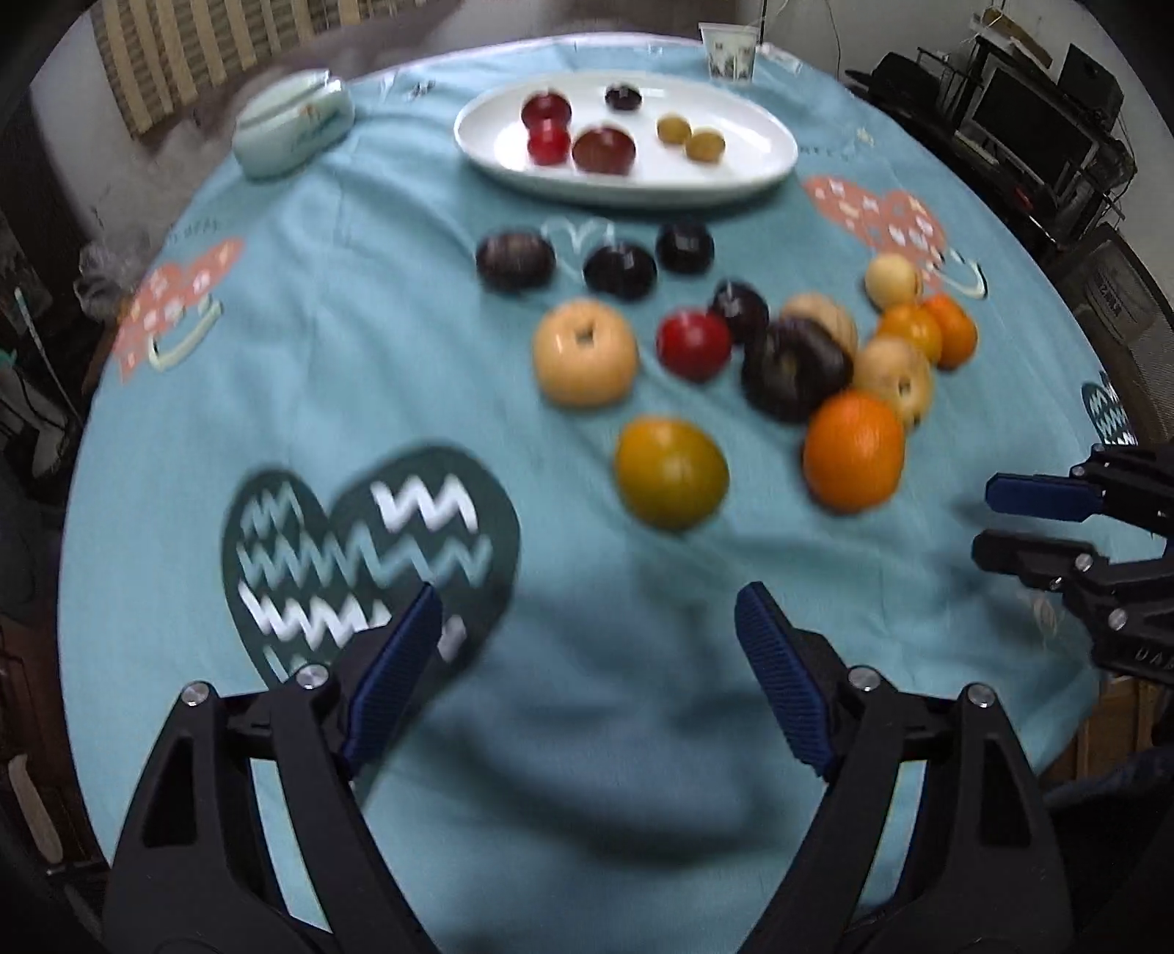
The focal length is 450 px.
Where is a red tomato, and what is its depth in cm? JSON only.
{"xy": [695, 343], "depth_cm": 17.8}
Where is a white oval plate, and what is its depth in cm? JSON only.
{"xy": [760, 157], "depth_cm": 26.8}
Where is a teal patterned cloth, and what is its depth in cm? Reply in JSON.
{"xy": [593, 780], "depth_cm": 12.4}
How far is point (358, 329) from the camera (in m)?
0.205
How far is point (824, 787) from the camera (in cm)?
11.7
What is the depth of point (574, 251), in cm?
22.8
